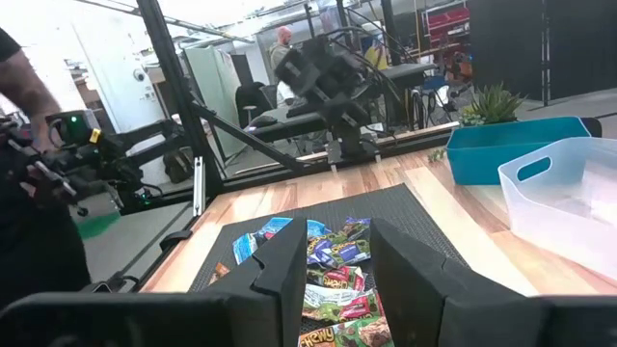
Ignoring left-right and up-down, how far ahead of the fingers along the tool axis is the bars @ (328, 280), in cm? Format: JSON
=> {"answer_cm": 19}
